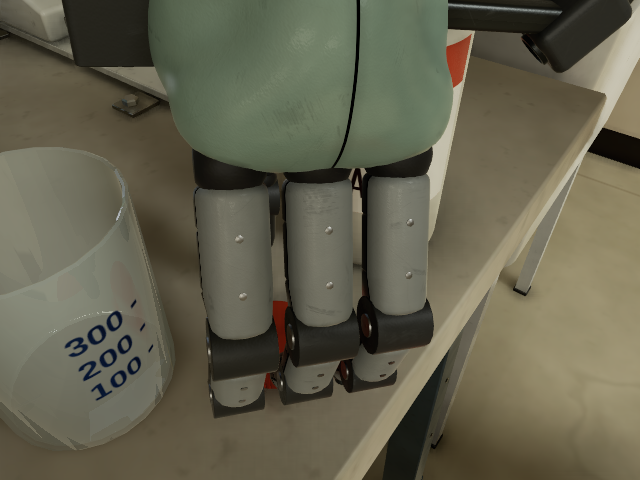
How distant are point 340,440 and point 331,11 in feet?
0.584

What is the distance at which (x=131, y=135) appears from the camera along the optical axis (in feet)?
1.290

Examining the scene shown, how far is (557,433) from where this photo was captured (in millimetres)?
1092

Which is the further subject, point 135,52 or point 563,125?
point 563,125

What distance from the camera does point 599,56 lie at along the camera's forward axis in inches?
18.94

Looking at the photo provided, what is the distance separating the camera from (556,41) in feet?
0.498

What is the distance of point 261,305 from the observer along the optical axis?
13.6 centimetres

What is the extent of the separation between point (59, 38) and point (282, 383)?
44.8cm

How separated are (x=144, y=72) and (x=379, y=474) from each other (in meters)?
0.882

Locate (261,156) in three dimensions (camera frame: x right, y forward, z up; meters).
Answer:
(-0.013, 0.118, 0.019)

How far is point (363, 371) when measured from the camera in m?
0.171

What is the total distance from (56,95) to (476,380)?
1.034 metres

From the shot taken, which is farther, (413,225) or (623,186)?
(623,186)

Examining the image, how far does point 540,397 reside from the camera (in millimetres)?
1152

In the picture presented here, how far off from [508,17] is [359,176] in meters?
0.113

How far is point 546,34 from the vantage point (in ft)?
0.496

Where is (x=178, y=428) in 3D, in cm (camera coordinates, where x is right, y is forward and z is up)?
(-6.1, 22.8, -8.1)

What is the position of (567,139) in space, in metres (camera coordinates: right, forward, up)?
(0.183, 0.390, 0.074)

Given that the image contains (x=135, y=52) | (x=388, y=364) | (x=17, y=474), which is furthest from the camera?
(x=17, y=474)

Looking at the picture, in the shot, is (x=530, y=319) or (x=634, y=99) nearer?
(x=530, y=319)

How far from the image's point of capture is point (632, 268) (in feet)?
4.689

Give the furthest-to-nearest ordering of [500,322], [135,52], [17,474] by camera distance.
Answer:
1. [500,322]
2. [17,474]
3. [135,52]

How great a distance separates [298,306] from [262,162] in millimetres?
43
